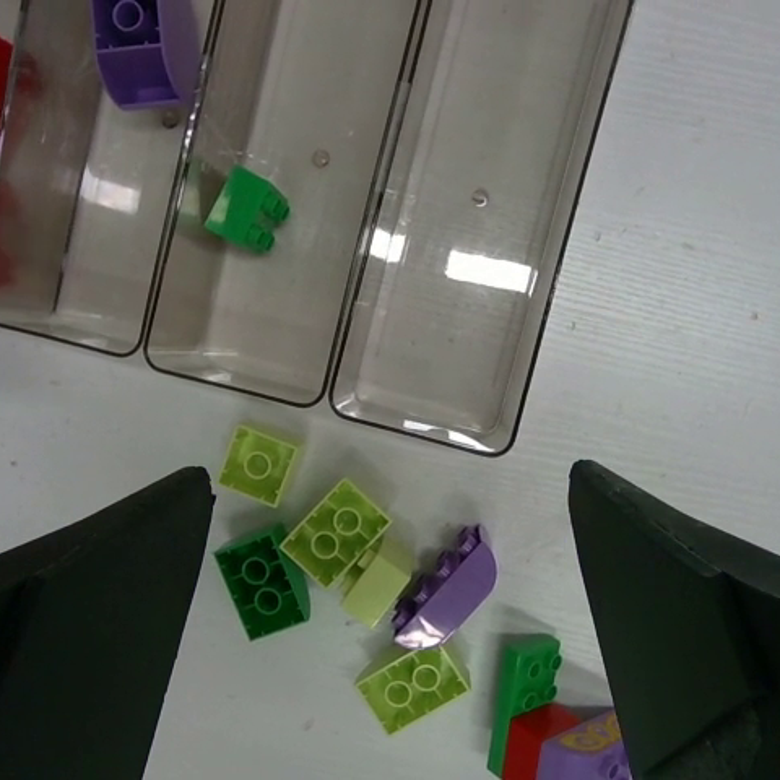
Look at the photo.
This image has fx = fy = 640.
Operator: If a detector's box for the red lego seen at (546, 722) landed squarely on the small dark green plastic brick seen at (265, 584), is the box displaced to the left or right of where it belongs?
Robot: left
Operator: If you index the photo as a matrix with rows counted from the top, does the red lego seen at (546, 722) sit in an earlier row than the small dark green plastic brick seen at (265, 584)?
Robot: no
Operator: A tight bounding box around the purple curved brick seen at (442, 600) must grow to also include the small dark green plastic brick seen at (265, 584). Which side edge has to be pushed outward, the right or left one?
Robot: left
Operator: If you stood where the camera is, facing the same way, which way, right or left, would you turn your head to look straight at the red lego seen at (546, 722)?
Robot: right
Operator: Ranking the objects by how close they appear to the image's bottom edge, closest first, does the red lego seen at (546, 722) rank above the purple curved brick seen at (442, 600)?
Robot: yes
